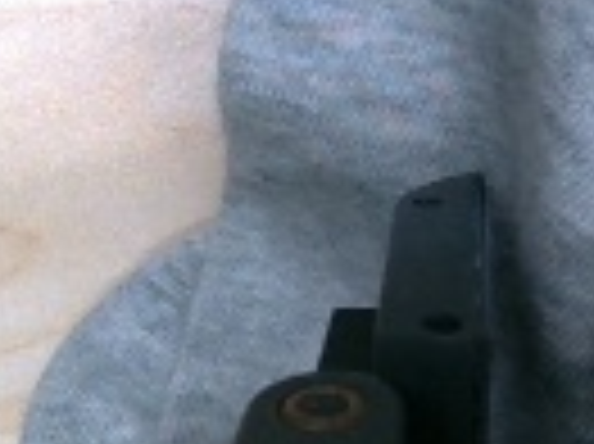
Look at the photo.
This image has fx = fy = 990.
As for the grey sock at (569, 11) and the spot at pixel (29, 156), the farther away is the spot at pixel (29, 156).
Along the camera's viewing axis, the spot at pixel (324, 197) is 11.7 cm out.
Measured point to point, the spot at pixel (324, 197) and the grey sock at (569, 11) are 3.6 cm apart.
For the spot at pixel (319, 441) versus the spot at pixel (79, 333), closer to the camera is the spot at pixel (319, 441).
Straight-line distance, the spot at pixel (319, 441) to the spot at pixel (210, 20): 7.5 cm.
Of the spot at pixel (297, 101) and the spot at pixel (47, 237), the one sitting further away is the spot at pixel (47, 237).
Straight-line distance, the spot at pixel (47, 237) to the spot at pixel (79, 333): 1.3 cm.
